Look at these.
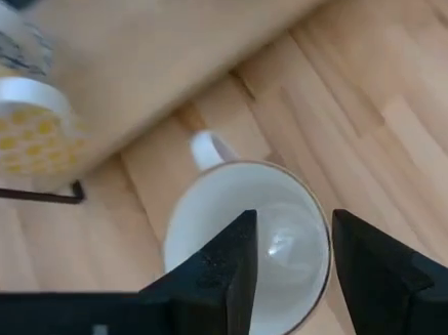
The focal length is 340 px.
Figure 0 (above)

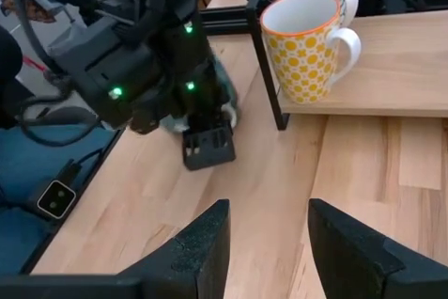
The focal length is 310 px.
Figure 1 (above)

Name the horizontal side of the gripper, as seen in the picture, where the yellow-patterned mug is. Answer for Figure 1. right
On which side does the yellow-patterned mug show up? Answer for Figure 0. left
